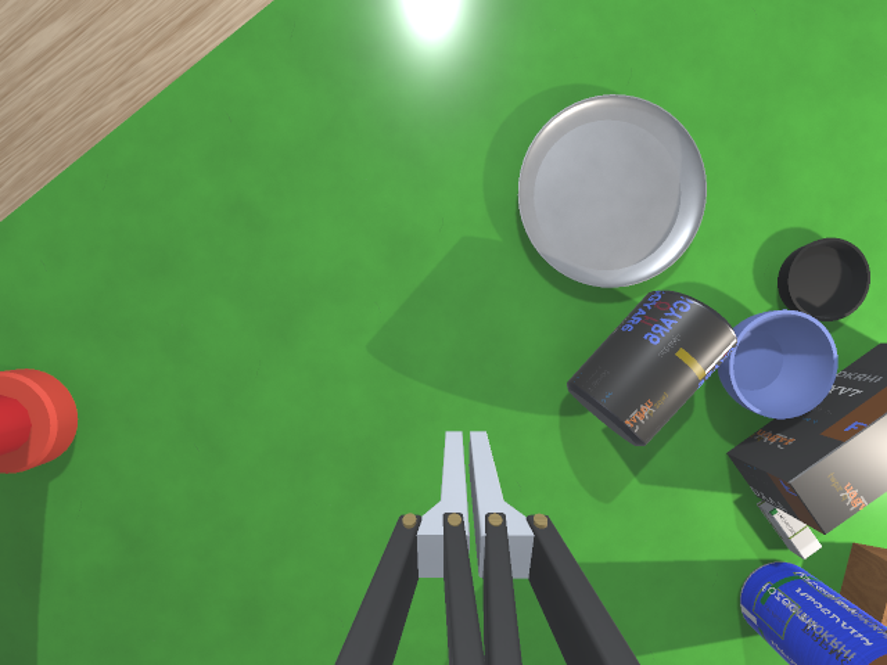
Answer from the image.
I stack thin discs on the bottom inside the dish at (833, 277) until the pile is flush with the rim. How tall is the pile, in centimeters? 1.0
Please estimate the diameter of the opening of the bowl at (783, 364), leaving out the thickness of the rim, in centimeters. 8.6
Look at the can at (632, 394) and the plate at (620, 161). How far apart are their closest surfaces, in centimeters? 1.4
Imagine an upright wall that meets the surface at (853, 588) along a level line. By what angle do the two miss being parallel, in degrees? 0
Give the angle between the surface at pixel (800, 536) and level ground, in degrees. 1
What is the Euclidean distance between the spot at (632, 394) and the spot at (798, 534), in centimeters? 24.4
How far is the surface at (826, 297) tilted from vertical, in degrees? 90
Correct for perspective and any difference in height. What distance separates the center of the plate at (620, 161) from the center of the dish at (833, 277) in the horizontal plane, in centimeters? 21.0
